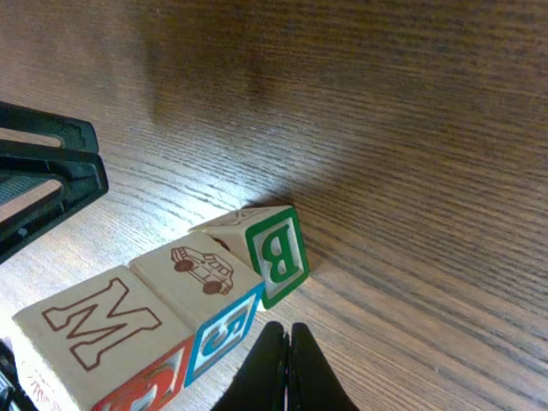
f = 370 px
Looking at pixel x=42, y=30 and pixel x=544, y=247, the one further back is pixel x=42, y=30.
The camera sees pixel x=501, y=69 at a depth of 3.6 inches.
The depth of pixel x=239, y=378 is 2.6 inches.
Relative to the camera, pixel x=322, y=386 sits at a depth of 2.4 inches.
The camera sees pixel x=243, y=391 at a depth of 2.4 inches.
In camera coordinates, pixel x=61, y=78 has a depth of 8.6 inches.
